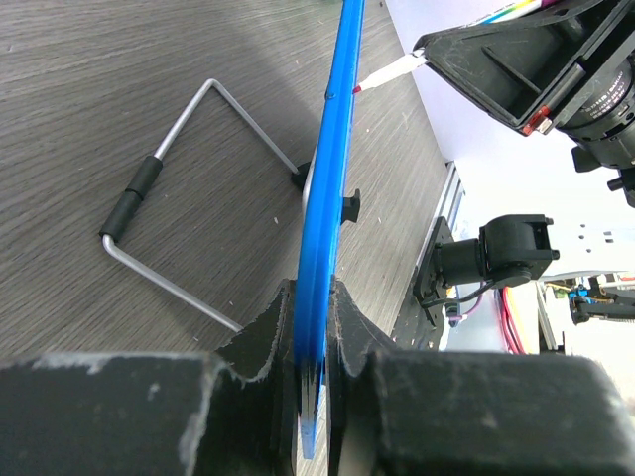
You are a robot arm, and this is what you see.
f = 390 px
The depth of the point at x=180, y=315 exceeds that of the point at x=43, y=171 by four centimetres.
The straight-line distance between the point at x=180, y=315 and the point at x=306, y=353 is fifteen centimetres.
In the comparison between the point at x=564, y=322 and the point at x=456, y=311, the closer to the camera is the point at x=456, y=311.
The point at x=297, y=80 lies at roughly thirty-seven centimetres from the camera.
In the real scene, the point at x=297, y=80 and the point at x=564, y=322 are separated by one hundred fifty-three centimetres, point to point.
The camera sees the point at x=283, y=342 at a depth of nine centimetres.
